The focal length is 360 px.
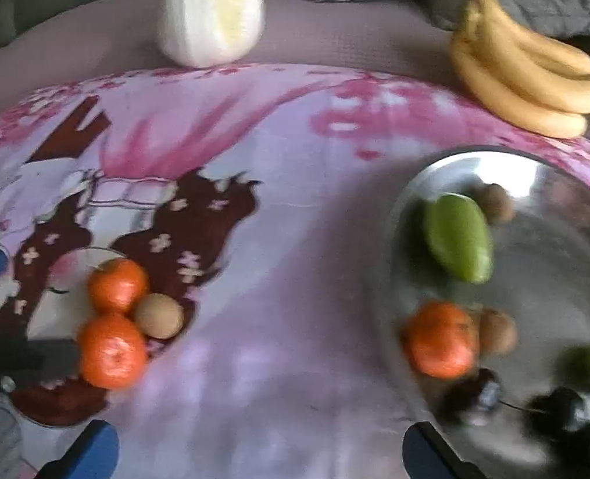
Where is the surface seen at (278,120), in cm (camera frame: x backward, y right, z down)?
(-28.4, -1.2, -9.9)

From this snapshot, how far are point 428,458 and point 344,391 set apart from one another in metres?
0.08

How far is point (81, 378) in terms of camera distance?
17.5cm

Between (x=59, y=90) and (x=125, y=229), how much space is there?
0.33 meters

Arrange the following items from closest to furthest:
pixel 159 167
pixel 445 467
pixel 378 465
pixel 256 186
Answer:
pixel 445 467 < pixel 378 465 < pixel 256 186 < pixel 159 167

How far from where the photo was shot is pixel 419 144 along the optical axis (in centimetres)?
26.2

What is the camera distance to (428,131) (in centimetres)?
27.2

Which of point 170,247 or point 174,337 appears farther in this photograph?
point 170,247

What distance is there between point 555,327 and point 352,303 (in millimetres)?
139

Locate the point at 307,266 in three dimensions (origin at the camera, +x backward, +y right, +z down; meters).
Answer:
(-0.205, 0.007, 0.016)

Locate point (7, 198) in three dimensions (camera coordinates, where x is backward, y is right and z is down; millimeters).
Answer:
(-258, -265, -56)

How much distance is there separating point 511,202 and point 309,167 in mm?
144

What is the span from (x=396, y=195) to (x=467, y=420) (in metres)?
0.13

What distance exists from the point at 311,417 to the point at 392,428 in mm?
41

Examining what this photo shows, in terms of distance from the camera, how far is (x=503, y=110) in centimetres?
29.2

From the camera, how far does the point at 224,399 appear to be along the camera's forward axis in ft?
0.54

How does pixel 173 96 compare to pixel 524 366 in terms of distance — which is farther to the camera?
pixel 173 96

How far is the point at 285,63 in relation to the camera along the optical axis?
35.6 cm

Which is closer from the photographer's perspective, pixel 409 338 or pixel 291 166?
pixel 409 338

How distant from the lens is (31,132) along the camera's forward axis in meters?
0.33

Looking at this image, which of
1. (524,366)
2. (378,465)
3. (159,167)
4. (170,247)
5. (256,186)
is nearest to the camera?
(378,465)

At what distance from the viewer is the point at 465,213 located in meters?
0.19

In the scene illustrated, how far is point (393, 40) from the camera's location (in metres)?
0.38
